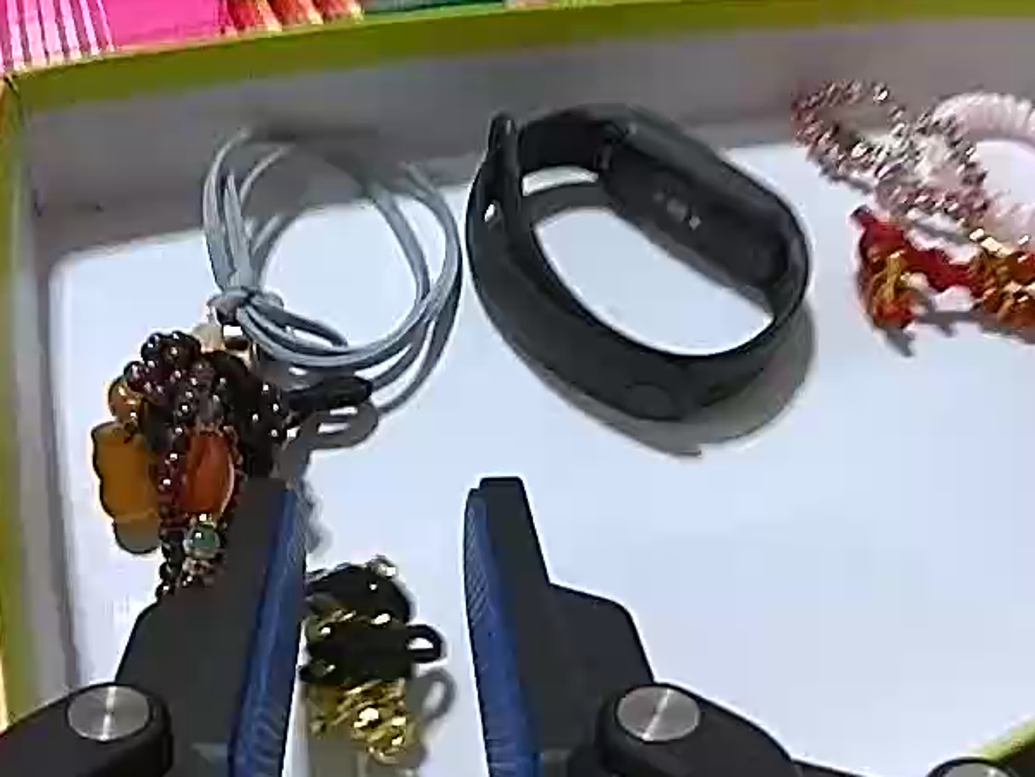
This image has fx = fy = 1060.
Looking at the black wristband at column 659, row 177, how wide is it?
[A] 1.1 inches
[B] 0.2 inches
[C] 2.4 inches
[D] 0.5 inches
C
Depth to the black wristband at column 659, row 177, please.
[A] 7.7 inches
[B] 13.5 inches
A
